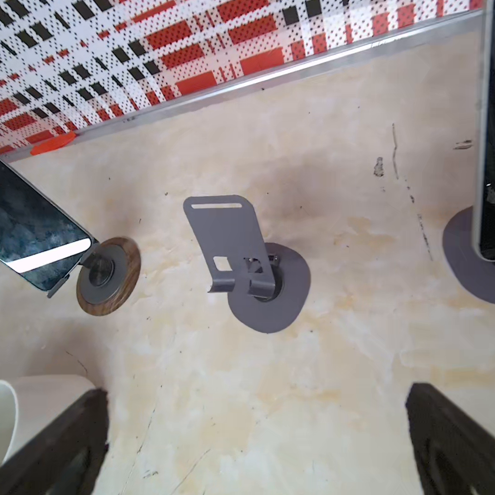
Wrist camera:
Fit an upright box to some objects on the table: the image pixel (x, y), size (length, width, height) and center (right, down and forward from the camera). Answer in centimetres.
- gray metal phone stand: [267, 285], [8.2, 7.2, 11.5], [0.0, 1.6, 26.0] cm

